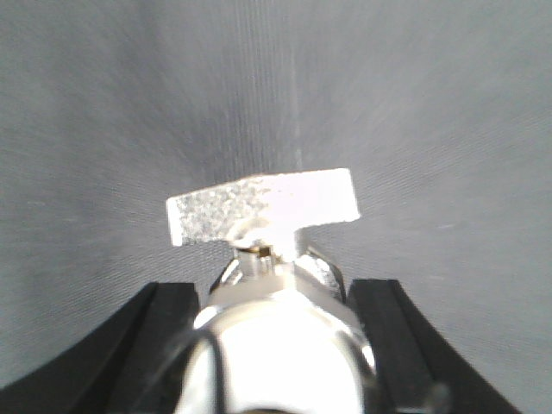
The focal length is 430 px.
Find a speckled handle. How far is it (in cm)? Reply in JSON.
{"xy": [263, 208], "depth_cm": 10.2}
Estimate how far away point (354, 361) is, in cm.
8.8
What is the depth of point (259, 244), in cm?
10.4
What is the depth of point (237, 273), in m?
0.108
